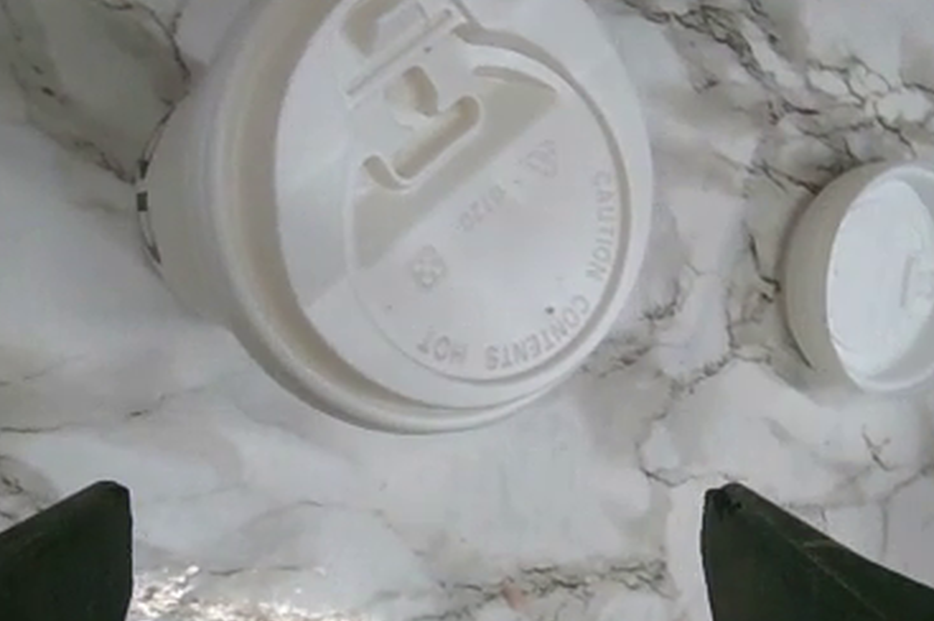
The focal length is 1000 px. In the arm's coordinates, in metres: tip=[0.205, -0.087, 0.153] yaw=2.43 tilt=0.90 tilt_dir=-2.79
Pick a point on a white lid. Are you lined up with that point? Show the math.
White lid: at (892, 253)
Spot straight below the gripper: (161, 394)
Gap right in the image ≈ 0.276 m
Gap up in the image ≈ 0.038 m
Image right, in the arm's axes = (cos(yaw), sin(yaw)) = (cos(2.43), sin(2.43)) = (-0.757, 0.653)
Image up, in the arm's axes = (-sin(yaw), cos(yaw)) = (-0.653, -0.757)
Move = gap right · image right + gap up · image up = 0.276 · (-0.757, 0.653) + 0.038 · (-0.653, -0.757) = (-0.234, 0.151) m
Goal = tip + move = (0.205, -0.087) + (-0.234, 0.151) = (-0.029, 0.064) m
Length of the move = √((-0.234)² + 0.151²) = 0.278 m
Lined up (within 0.02 m)? 0.278 ≥ 0.02, so no
